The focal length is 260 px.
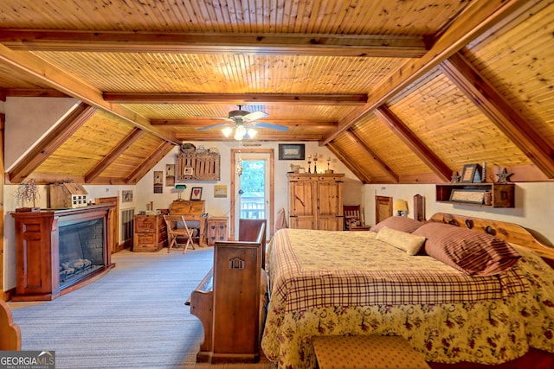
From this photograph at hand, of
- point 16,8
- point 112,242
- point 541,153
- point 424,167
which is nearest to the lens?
point 16,8

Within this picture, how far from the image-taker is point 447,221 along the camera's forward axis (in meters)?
3.36

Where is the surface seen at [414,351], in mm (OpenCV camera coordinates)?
(873, 1063, 1680)

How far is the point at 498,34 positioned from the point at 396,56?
0.64 m

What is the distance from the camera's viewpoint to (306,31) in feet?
6.44

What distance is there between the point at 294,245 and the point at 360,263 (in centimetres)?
81

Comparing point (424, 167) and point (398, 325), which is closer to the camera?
point (398, 325)

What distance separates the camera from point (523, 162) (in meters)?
2.43

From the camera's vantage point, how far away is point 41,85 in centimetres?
306

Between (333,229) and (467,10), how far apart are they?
4.37 m

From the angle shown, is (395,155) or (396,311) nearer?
(396,311)

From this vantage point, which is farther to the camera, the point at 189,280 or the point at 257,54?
the point at 189,280

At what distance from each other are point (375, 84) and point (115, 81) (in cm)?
294

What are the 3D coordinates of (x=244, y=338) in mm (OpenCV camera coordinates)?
(-265, 1259, 2156)

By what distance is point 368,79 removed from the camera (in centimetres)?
291

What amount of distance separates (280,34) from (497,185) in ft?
7.93

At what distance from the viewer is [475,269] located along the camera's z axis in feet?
6.82

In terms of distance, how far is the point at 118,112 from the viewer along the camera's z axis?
11.8ft

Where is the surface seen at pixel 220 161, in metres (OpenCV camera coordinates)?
(-1.35, -0.56, 6.28)

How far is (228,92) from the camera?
3.26 metres

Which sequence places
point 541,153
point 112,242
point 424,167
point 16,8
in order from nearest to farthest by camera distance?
point 16,8 < point 541,153 < point 424,167 < point 112,242

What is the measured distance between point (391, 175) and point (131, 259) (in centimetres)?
515

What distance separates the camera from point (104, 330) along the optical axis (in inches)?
102
